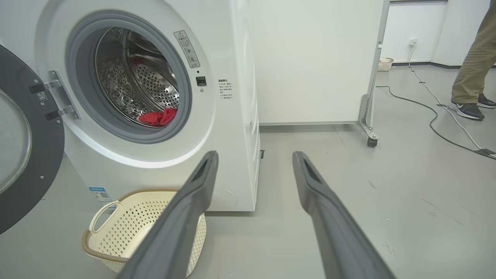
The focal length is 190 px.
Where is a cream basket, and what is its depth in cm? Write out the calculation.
Position in the image: (111, 242)
Endpoints: (97, 258), (146, 189)
Apparent span = √((146 − 97)² + (258 − 189)²) = 85 px
Actual span ≈ 21.6 cm
Distance from the camera = focal length × actual span ÷ apparent span = 190 × 21.6 ÷ 85 = 48.3 cm
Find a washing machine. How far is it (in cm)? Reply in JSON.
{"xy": [102, 55], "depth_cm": 51.5}
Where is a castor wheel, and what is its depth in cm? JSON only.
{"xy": [371, 142], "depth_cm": 90.5}
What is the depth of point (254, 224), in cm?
60.7
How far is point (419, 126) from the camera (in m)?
1.048
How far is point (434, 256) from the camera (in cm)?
46.1
